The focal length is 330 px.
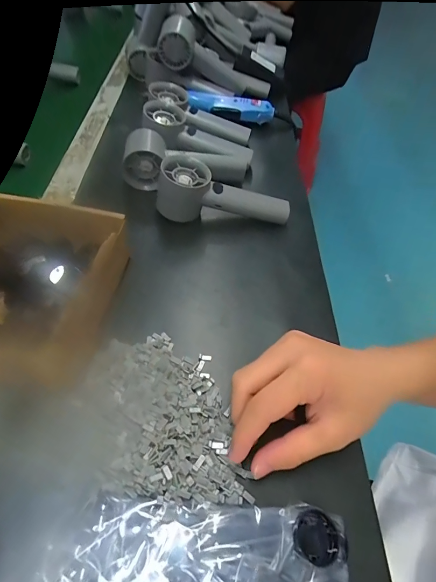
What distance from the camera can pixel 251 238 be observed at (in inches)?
15.60

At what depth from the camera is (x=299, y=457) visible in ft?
0.76

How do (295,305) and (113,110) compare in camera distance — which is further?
(113,110)

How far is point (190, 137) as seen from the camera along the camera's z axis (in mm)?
458

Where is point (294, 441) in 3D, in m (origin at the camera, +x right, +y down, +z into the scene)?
(0.054, 0.106, 0.233)

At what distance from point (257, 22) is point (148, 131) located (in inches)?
25.32

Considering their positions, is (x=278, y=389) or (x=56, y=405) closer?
(x=278, y=389)

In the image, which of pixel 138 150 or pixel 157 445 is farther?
pixel 138 150

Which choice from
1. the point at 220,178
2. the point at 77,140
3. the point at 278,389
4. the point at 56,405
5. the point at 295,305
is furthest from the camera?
the point at 77,140

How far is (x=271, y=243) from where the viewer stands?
393 millimetres

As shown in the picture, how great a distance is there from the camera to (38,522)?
0.21m

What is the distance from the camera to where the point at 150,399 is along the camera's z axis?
0.26 meters

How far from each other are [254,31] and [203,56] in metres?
0.43

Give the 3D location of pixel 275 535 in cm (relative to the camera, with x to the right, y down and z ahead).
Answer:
(3.8, 16.3, 22.0)

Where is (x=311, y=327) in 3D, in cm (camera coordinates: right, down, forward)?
(10.8, 4.3, 38.3)

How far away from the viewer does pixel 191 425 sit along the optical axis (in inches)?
10.07

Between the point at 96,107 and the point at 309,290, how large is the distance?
0.47 metres

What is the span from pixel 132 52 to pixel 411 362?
2.197 feet

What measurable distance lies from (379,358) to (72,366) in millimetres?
254

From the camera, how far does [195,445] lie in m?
0.25

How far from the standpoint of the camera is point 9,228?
344 mm

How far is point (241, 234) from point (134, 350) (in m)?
0.19

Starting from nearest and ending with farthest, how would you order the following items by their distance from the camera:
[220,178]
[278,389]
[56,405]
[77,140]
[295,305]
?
[278,389] < [56,405] < [295,305] < [220,178] < [77,140]
